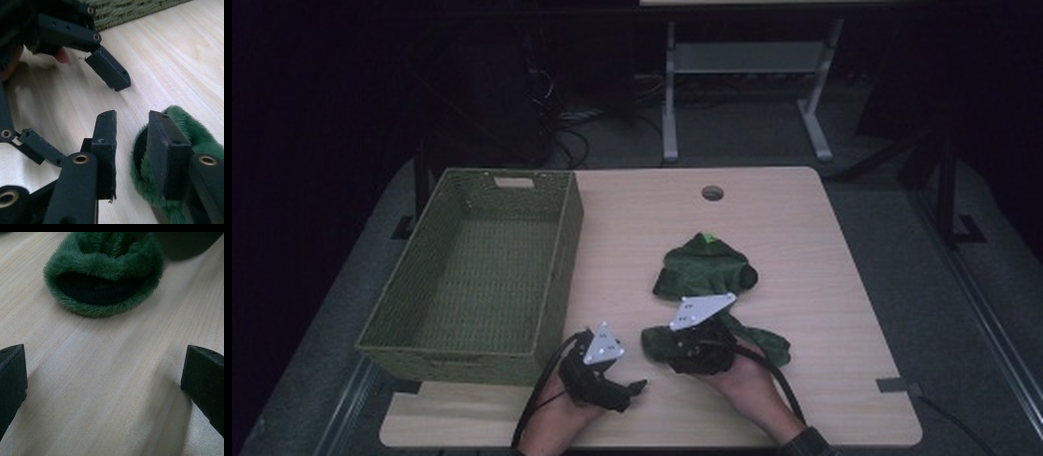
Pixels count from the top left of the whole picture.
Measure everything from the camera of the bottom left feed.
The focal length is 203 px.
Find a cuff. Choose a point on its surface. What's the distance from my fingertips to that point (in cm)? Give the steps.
Where the fingertips would meet: pixel (104, 357), depth ≈ 11.4 cm
Cuff: pixel (103, 271), depth ≈ 10.8 cm
Ahead = object depth - fingertip depth = 10.8 - 11.4 = -0.6 cm
Right of the fingertips ≈ 0.0 cm
Down from the fingertips ≈ -4.6 cm
Total distance = √(ahead² + right² + down²) = √((-0.6)² + 0.0² + (-4.6)²) = 4.6 cm
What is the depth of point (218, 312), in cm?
12.6
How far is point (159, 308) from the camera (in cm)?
12.7
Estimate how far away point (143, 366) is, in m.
0.109
